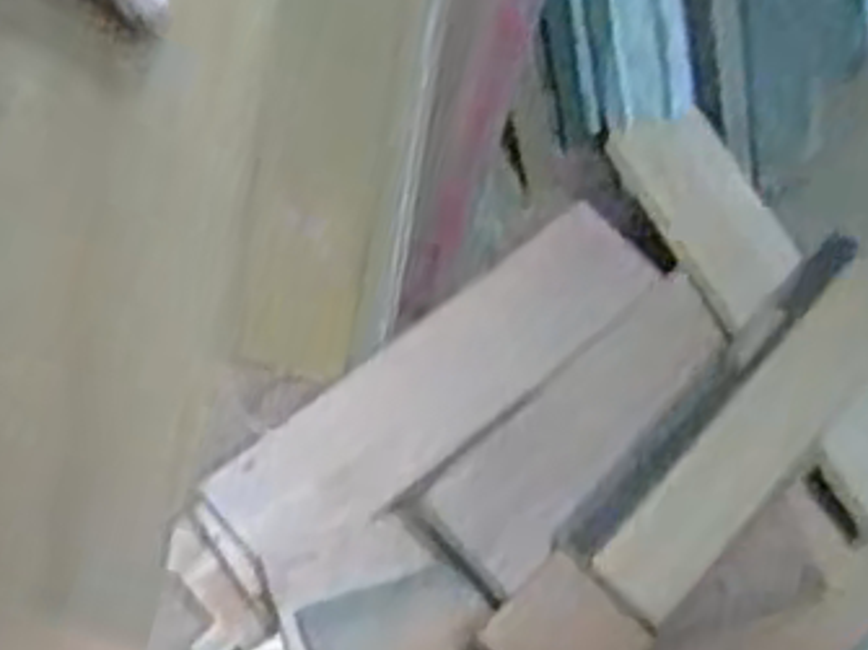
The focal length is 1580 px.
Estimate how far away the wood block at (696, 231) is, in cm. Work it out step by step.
Opposite edges: (629, 123), (760, 307)
Real size: about 23.3 cm
Size in the image = sqrt((760 - 629)^2 + (307 - 123)^2) = 226 px
Distance from the camera = focal length * real size / size in the image = 1580 * 23.3 / 226 = 162.9 cm
